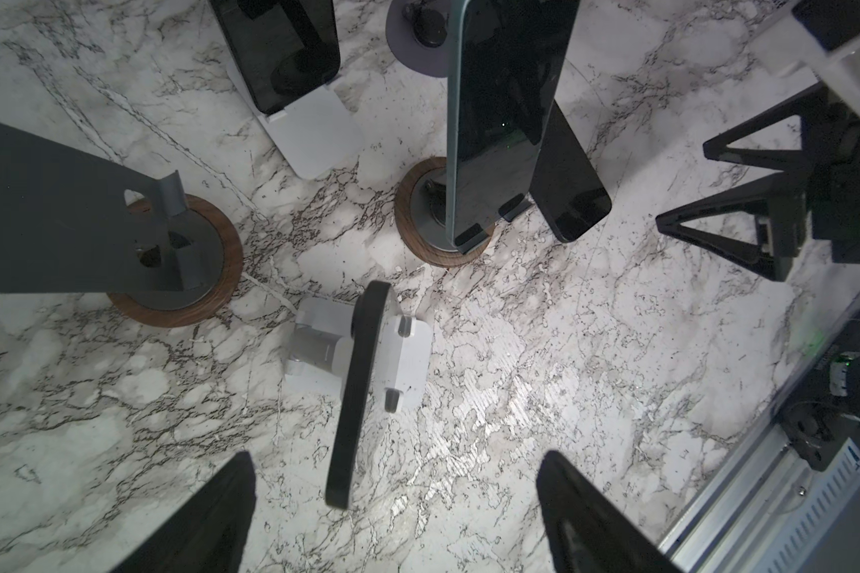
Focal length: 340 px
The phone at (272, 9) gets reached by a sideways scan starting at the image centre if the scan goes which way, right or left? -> left
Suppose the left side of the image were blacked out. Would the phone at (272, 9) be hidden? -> yes
